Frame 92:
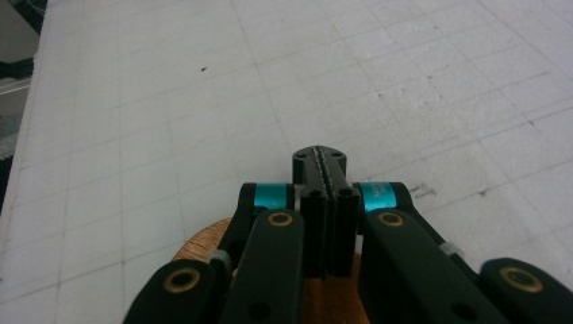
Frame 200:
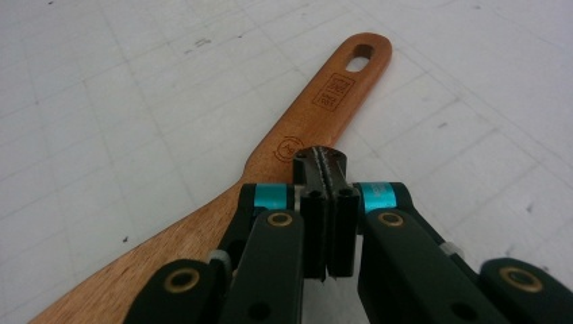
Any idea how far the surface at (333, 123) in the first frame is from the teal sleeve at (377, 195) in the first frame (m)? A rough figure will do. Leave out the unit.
0.05

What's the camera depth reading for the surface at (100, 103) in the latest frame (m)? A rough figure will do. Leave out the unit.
0.14

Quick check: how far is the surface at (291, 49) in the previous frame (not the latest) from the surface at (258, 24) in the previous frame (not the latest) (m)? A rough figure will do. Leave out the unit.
0.03

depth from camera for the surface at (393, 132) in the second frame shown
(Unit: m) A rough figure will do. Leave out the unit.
0.12

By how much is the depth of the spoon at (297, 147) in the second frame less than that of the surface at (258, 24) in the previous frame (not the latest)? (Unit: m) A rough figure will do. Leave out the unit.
0.07

